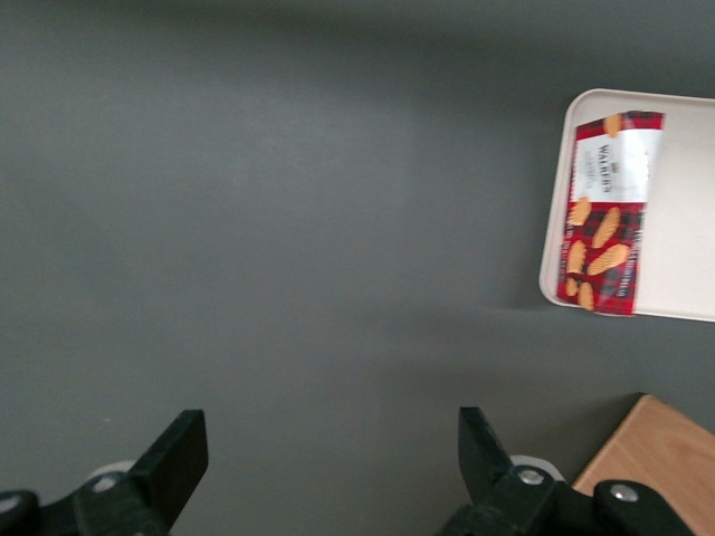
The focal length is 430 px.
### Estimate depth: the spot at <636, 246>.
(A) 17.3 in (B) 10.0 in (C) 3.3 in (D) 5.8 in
(A)

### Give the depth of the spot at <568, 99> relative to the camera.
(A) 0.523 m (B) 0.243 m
(A)

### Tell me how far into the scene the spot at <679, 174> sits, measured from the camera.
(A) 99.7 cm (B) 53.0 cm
(B)

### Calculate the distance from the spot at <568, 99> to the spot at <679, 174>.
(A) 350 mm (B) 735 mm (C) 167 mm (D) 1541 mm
(C)

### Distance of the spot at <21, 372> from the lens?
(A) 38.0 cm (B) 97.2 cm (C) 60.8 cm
(C)

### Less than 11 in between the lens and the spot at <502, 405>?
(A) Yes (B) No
(B)

